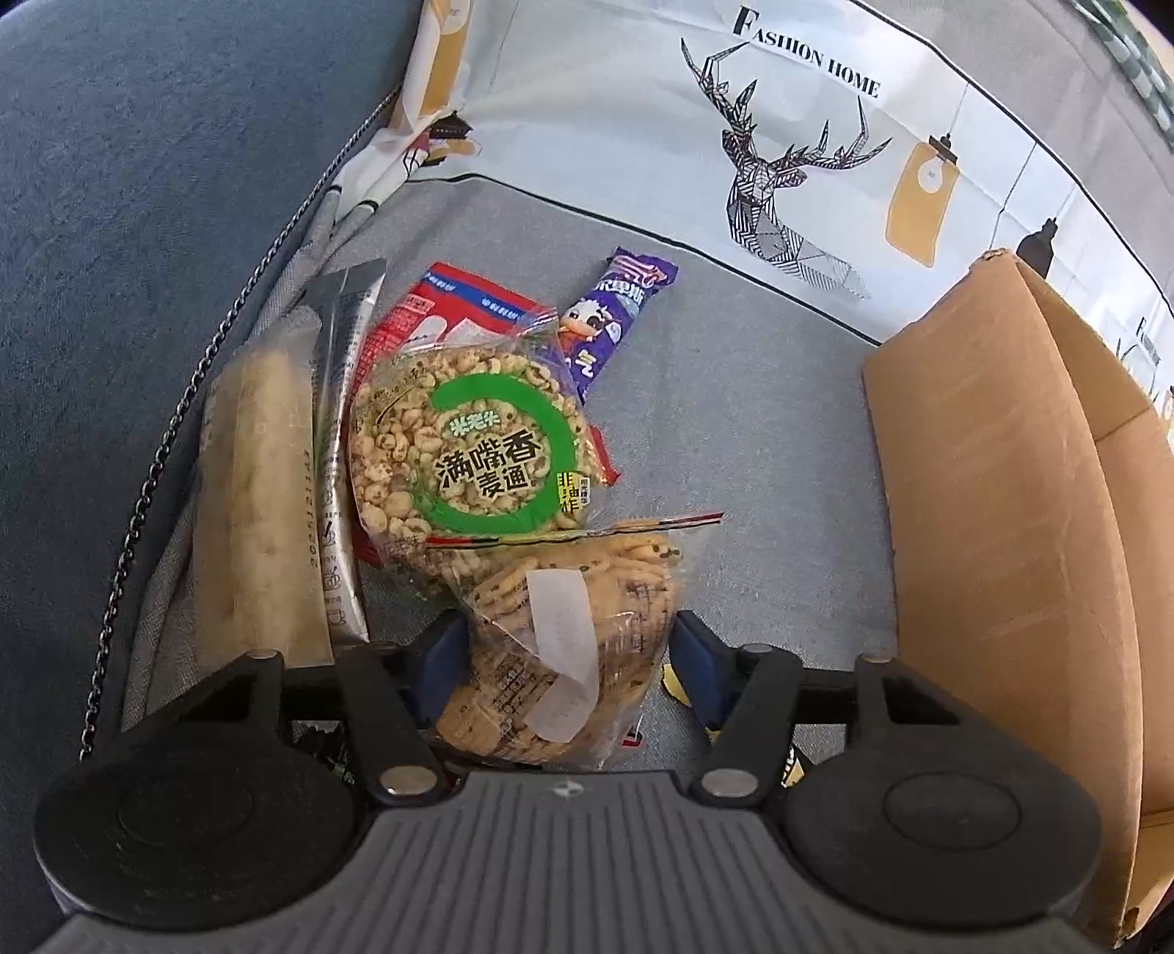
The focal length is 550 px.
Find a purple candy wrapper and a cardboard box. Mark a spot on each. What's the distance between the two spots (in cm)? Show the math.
Purple candy wrapper: at (596, 323), depth ≈ 22.7 cm
Cardboard box: at (1029, 461), depth ≈ 17.7 cm
Difference across the image ≈ 19.8 cm
Depth difference = 22.7 - 17.7 = 5.0 cm
Distance = sqrt(difference across the image^2 + depth difference^2) = sqrt(19.8^2 + 5.0^2) = 20.4 cm
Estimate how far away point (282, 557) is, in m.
0.14
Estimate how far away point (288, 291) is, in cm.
20.8
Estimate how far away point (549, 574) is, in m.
0.13
